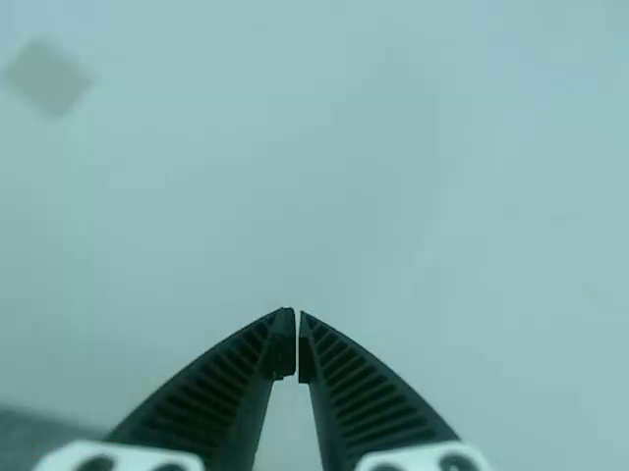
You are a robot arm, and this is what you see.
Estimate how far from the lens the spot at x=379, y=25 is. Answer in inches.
20.4 in

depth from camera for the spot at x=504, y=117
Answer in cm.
54.6 cm

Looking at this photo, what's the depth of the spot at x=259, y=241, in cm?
52.4 cm

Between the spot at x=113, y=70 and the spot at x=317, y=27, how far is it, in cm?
22.8 cm

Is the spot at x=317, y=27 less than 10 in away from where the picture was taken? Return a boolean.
False

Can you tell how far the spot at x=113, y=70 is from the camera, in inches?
18.5 in

